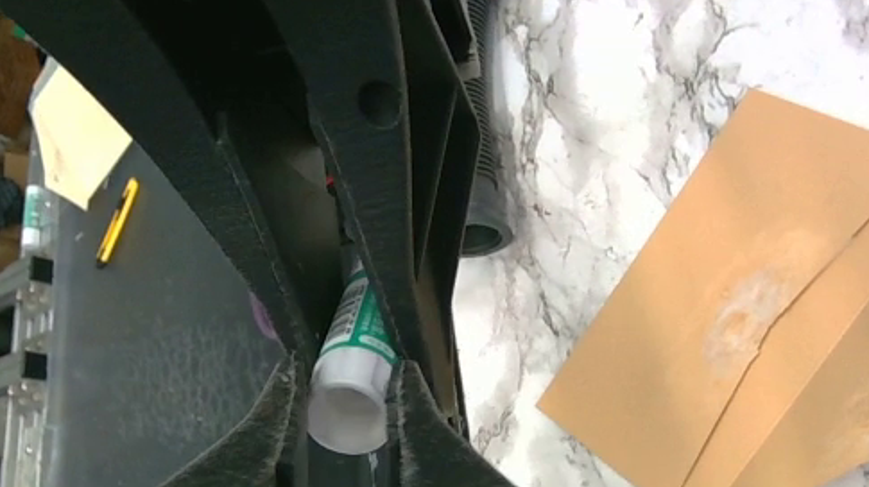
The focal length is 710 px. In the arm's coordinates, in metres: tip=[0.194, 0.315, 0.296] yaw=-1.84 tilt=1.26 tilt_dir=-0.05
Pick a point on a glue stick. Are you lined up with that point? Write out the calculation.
Glue stick: pixel (353, 358)
Going straight down, the gripper lands at: (693, 455)
Gap right in the picture ≈ 0.000 m
Gap up in the picture ≈ 0.003 m
Picture right, in the arm's axes = (cos(yaw), sin(yaw)) = (cos(-1.84), sin(-1.84)) = (-0.266, -0.964)
Picture up, in the arm's axes = (-sin(yaw), cos(yaw)) = (0.964, -0.266)
Move = gap right · picture right + gap up · picture up = 0.000 · (-0.266, -0.964) + 0.003 · (0.964, -0.266) = (0.003, -0.001) m
New position = tip + move = (0.194, 0.315) + (0.003, -0.001) = (0.197, 0.314) m
Length of the move = √(0.003² + (-0.001)²) = 0.003 m
Lined up (within 0.02 m)? 0.003 < 0.02, so yes
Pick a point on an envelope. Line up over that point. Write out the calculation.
Envelope: pixel (760, 332)
Going straight down, the gripper lands at: (693, 455)
Gap right in the picture ≈ 0.042 m
Gap up in the picture ≈ 0.059 m
Picture right, in the arm's axes = (cos(yaw), sin(yaw)) = (cos(-1.84), sin(-1.84)) = (-0.266, -0.964)
Picture up, in the arm's axes = (-sin(yaw), cos(yaw)) = (0.964, -0.266)
Move = gap right · picture right + gap up · picture up = 0.042 · (-0.266, -0.964) + 0.059 · (0.964, -0.266) = (0.046, -0.056) m
New position = tip + move = (0.194, 0.315) + (0.046, -0.056) = (0.240, 0.259) m
Length of the move = √(0.046² + (-0.056)²) = 0.072 m
Lined up before the move (within 0.02 m)? 0.072 ≥ 0.02, so no
